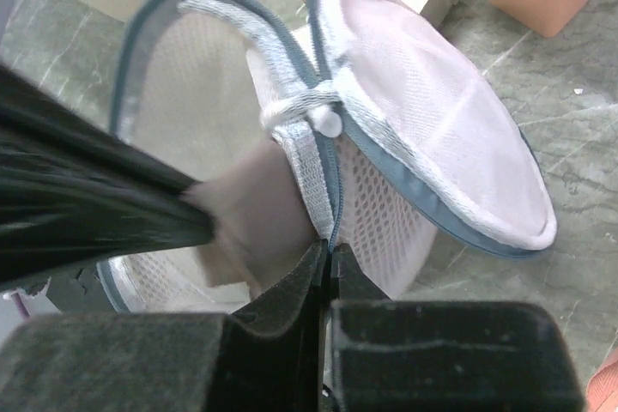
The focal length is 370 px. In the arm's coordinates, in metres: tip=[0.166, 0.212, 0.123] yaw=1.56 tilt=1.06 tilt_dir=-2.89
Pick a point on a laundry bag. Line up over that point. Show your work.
Laundry bag: at (382, 113)
Where the gripper would land: (412, 251)
Error right in the image ≈ 0.032 m, after correcting for the viewing angle (in raw pixels, the point is left of the landing spot)
Error up in the image ≈ 0.041 m
Image right, in the arm's axes = (cos(yaw), sin(yaw)) = (cos(1.56), sin(1.56)) = (0.011, 1.000)
Image up, in the arm's axes = (-sin(yaw), cos(yaw)) = (-1.000, 0.011)
Move = error right × image right + error up × image up = 0.032 × (0.011, 1.000) + 0.041 × (-1.000, 0.011) = (-0.041, 0.032) m
Goal = tip + move = (0.166, 0.212) + (-0.041, 0.032) = (0.125, 0.244) m
Length of the move = √((-0.041)² + 0.032²) = 0.052 m
Lined up to begin with (within 0.02 m)? 0.052 ≥ 0.02, so no
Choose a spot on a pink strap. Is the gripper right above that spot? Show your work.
Pink strap: at (607, 381)
Where the gripper would land: (412, 251)
Error right in the image ≈ 0.105 m
Error up in the image ≈ -0.070 m
Image right, in the arm's axes = (cos(yaw), sin(yaw)) = (cos(1.56), sin(1.56)) = (0.011, 1.000)
Image up, in the arm's axes = (-sin(yaw), cos(yaw)) = (-1.000, 0.011)
Move = error right × image right + error up × image up = 0.105 × (0.011, 1.000) + (-0.070) × (-1.000, 0.011) = (0.071, 0.104) m
Goal = tip + move = (0.166, 0.212) + (0.071, 0.104) = (0.237, 0.316) m
Length of the move = √(0.071² + 0.104²) = 0.126 m
Lined up (within 0.02 m)? 0.126 ≥ 0.02, so no
